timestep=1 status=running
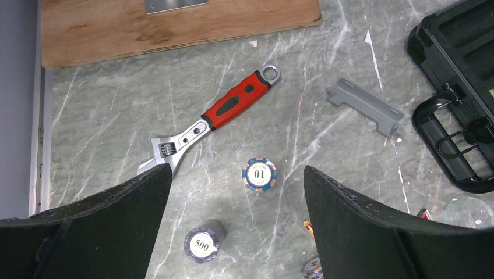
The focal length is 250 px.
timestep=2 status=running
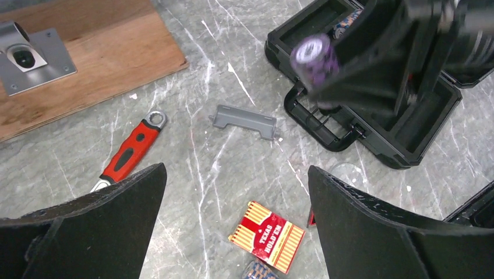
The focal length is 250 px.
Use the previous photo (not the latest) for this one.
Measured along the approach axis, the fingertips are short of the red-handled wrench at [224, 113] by 6.9 inches.
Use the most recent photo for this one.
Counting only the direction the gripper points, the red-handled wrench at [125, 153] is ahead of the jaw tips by 5.4 inches.
